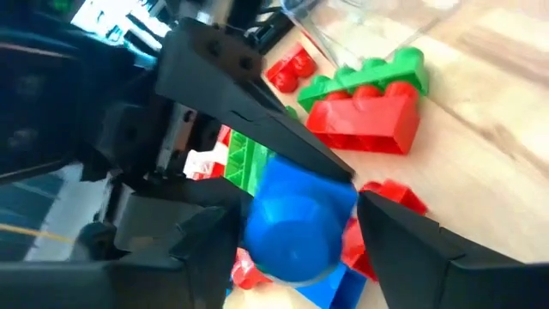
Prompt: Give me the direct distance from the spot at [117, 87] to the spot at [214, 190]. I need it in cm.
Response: 6.1cm

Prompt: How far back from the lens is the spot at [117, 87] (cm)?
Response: 11.1cm

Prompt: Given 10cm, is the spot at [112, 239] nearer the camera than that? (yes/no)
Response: no

